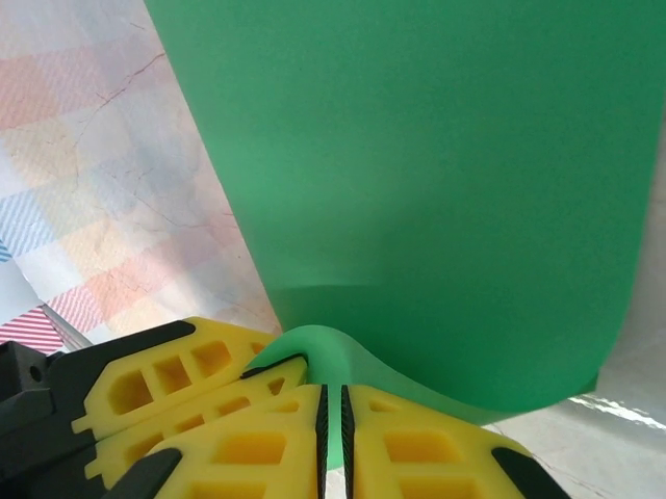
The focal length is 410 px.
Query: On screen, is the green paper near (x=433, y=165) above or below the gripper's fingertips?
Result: above
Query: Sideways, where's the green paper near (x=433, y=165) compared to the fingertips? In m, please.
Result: 0.018 metres right
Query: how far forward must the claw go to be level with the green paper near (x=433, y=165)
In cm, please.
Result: 0.5 centimetres
